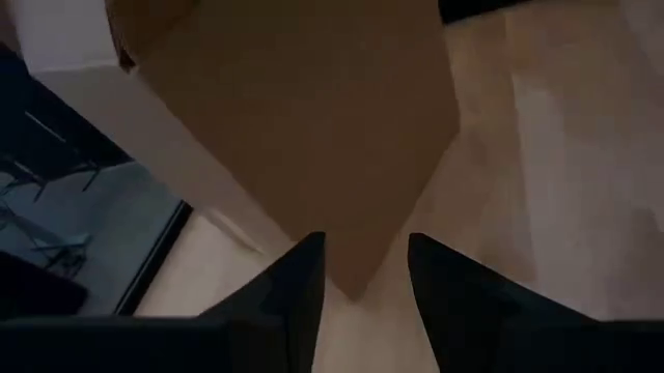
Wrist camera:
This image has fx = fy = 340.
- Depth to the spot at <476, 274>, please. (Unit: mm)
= 76
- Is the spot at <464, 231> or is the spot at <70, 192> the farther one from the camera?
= spot at <70, 192>
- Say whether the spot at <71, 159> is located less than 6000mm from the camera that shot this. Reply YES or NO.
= YES
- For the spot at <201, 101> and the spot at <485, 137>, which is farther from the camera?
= spot at <485, 137>
